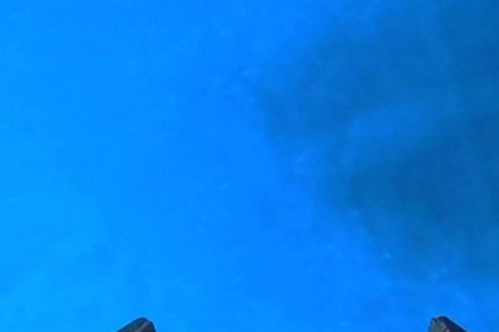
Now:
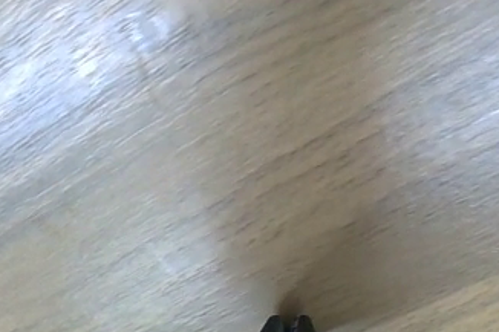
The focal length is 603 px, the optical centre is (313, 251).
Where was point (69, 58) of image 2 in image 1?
out of view
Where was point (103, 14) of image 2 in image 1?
out of view
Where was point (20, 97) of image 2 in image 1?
out of view
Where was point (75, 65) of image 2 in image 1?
out of view
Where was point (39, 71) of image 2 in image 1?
out of view
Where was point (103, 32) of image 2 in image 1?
out of view
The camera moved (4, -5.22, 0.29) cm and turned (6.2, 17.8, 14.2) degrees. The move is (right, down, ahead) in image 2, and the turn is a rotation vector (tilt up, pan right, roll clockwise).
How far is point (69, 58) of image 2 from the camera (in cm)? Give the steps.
Match in image 1: out of view, so can't triangulate
Depth: about 12.0 cm
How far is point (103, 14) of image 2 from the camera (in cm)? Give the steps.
Match in image 1: out of view, so can't triangulate
Depth: about 11.5 cm
